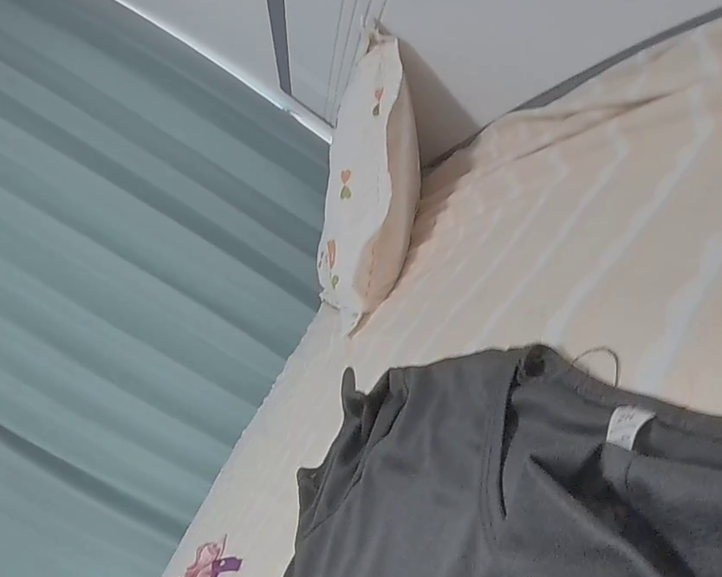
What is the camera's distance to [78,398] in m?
1.56

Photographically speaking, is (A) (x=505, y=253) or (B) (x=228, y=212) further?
(B) (x=228, y=212)

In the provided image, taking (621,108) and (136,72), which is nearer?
(621,108)

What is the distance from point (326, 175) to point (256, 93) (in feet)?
1.22

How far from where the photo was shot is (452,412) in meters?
0.24

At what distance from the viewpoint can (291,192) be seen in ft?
5.46

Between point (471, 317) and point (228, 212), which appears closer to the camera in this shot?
point (471, 317)

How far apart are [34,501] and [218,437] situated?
85.9 cm

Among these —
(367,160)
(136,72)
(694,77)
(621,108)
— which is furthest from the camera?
(136,72)

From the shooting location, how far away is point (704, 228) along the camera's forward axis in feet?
0.59

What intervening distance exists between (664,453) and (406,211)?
1.873ft

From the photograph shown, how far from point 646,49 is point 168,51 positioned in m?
1.64

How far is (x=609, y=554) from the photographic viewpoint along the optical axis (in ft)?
0.34

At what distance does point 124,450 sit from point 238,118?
4.197 feet

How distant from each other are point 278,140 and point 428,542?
1.62 metres

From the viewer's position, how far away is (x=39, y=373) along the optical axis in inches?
60.48

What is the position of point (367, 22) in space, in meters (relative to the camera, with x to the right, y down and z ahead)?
(0.000, -0.376, 0.625)

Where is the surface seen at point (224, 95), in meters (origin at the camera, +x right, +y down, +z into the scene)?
(-0.479, -0.686, 1.595)

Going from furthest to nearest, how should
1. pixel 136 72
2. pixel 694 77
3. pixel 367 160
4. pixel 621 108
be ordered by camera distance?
pixel 136 72 > pixel 367 160 > pixel 621 108 > pixel 694 77

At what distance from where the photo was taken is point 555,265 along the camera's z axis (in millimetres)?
285

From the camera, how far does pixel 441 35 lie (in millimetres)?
544

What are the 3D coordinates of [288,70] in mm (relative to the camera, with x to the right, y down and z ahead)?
(-178, -518, 1074)

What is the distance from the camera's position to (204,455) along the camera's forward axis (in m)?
1.64
